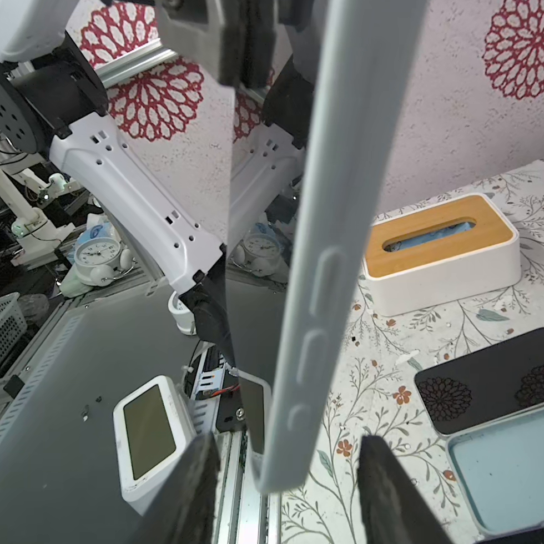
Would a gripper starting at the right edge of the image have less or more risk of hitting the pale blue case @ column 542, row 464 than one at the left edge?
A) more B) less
A)
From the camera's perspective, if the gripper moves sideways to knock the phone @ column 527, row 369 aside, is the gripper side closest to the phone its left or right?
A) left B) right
B)
